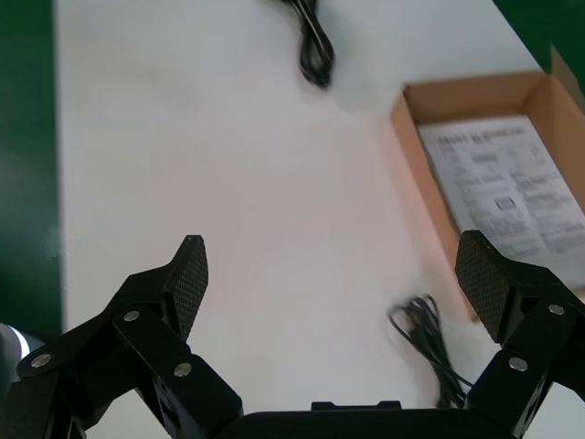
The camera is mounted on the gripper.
How much is the distance from the point at column 301, row 218 to the point at column 153, row 129? Answer in inches. Answer in a sentence.
Going straight from the point at column 301, row 218 to the point at column 153, row 129 covers 7.2 in.

The point at column 153, row 129 is further than the point at column 26, row 249 by how much? Answer in inches. Answer in a sentence.
The depth of the point at column 153, row 129 exceeds that of the point at column 26, row 249 by 2.4 in.

how far between the point at column 303, row 337 and the point at column 117, row 20
Answer in inches. Answer in a sentence.
The distance separating the point at column 303, row 337 and the point at column 117, row 20 is roughly 17.1 in.

Looking at this photo, what's the depth of the point at column 301, row 218? Answer in inches. Answer in a sentence.
The point at column 301, row 218 has a depth from the camera of 15.3 in.

Length of the straight line joining the point at column 26, row 249 and the point at column 100, row 288? Answer in inches. Answer in a sentence.
distance from the point at column 26, row 249 to the point at column 100, row 288 is roughly 3.3 in

